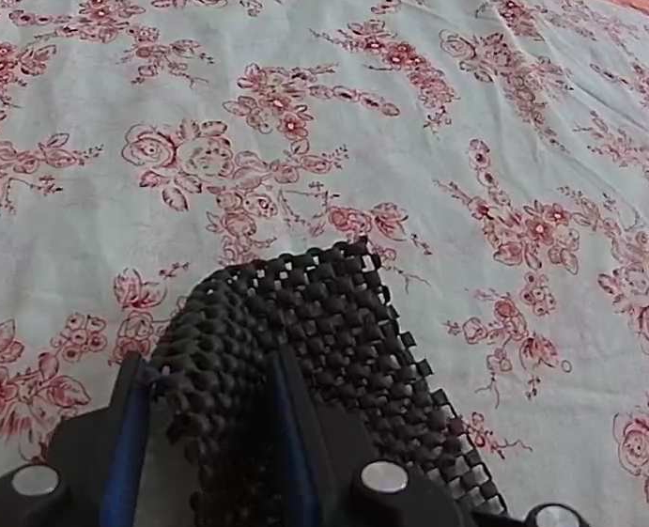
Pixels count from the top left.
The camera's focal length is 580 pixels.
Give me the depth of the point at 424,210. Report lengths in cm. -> The point at 424,210 sits about 18 centimetres away.
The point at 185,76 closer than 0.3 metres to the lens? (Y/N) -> Y.
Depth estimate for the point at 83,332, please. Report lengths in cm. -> It's about 13 centimetres away.
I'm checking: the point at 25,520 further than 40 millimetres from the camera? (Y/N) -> Y.
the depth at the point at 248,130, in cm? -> It's about 18 centimetres away.
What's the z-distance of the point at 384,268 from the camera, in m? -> Roughly 0.16 metres from the viewpoint.
